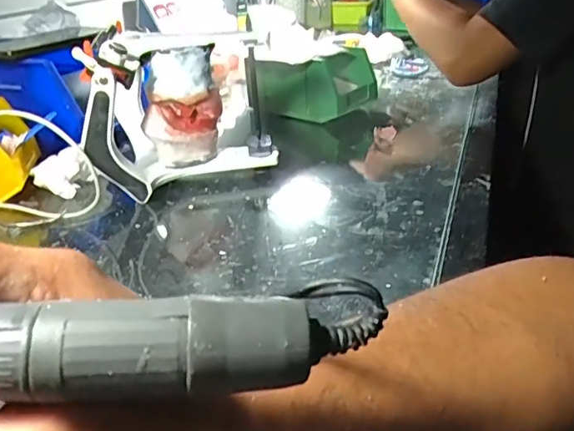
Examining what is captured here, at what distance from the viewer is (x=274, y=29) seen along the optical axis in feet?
4.355

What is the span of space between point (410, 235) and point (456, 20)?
19.46 inches

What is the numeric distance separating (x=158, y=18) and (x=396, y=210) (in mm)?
778

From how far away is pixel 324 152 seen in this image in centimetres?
75.2

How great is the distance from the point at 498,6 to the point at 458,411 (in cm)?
60.5

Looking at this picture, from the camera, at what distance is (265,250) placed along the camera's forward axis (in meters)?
0.425

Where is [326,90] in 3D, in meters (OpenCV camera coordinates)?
(0.054, -0.171, 0.701)

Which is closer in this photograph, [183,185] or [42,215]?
[42,215]

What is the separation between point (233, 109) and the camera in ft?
3.611

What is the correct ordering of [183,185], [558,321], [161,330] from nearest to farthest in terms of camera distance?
[161,330] → [558,321] → [183,185]

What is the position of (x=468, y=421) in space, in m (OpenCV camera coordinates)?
(0.078, 0.088, 0.221)

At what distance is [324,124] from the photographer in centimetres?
72.2

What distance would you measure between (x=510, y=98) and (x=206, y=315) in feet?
2.592

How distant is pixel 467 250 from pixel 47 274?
32.6 cm

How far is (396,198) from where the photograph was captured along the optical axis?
1.623 ft

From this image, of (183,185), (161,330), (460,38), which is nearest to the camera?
(161,330)

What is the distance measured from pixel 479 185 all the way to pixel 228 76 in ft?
2.041

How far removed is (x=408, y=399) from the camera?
0.693ft

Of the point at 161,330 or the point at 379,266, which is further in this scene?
the point at 379,266

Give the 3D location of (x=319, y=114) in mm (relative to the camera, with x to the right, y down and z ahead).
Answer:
(45, -141, 718)

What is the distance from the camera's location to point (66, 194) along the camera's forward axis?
1.760 ft

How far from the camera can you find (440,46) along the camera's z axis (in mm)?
860

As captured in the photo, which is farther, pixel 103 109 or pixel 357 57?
pixel 357 57
